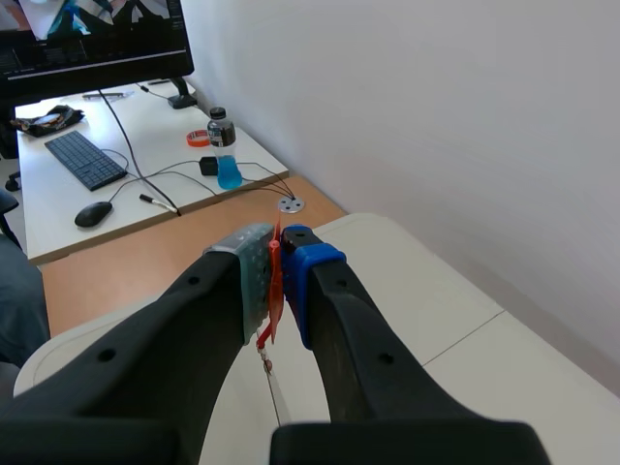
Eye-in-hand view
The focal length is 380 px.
What is the depth value of the orange handle located at (x=273, y=292)?
(1) 15.2 inches (2) 8.7 inches (3) 4.9 inches
3

checking depth order, pixel (x=547, y=327) or pixel (x=214, y=312) nearer the camera?
(1) pixel (x=547, y=327) (2) pixel (x=214, y=312)
2

Which is nearer to us in this shot, pixel (x=284, y=324) or pixel (x=213, y=329)?
(1) pixel (x=213, y=329) (2) pixel (x=284, y=324)
1

need distance pixel (x=214, y=312) to the orange handle located at (x=273, y=292)
(1) 1.5 inches (2) 3.0 inches
1

Next, the distance between pixel (x=526, y=106) and pixel (x=213, y=329).
(1) 35.4 inches (2) 21.7 inches (3) 13.3 inches
2

